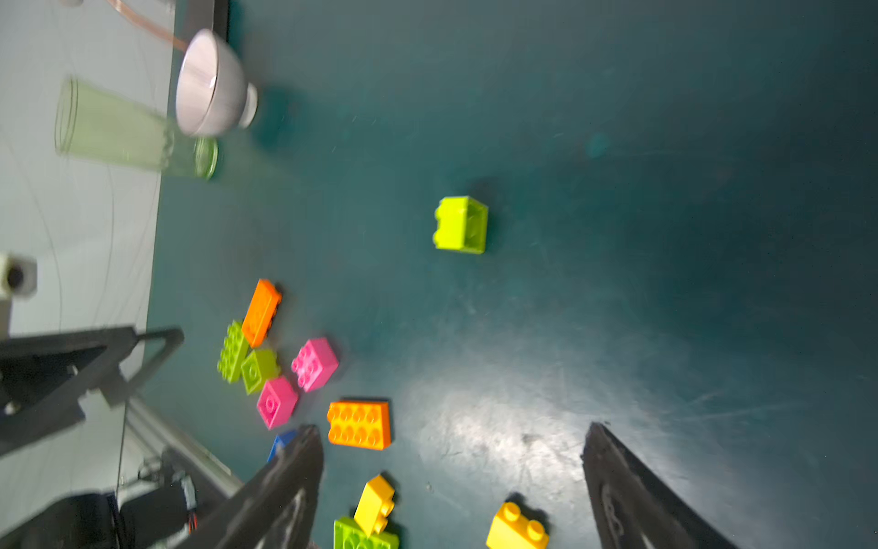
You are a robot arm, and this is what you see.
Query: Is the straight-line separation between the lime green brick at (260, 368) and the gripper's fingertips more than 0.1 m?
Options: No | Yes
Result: Yes
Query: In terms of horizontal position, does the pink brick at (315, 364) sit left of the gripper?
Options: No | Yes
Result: Yes
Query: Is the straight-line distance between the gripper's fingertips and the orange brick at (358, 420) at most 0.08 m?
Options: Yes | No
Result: No
